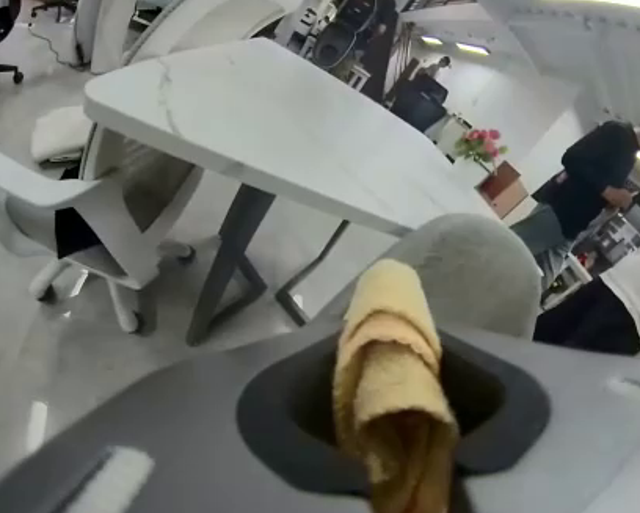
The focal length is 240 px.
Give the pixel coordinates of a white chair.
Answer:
(44,221)

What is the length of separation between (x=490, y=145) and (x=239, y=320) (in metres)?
0.934

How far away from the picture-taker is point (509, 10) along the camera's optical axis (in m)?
1.407

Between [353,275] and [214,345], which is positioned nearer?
[214,345]

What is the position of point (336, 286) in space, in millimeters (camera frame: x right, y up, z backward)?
(75, -143, -1148)

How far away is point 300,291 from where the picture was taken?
104.4cm

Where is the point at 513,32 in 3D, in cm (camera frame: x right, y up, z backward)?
(260.1, 310.9, -163.5)

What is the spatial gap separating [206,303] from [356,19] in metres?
2.350

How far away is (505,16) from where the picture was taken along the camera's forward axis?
1501mm

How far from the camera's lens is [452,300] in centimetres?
22.2

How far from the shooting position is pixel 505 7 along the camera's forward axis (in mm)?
1392

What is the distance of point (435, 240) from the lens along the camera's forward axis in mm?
184

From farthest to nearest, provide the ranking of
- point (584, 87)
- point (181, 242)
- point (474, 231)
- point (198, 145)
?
point (584, 87) > point (181, 242) > point (474, 231) > point (198, 145)

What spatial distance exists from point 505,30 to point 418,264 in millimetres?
4178

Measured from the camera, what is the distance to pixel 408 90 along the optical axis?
169.4cm

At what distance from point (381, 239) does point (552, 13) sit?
134.82 inches

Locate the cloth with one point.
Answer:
(396, 410)

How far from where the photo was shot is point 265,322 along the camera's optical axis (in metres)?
0.901

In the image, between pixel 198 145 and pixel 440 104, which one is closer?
pixel 198 145
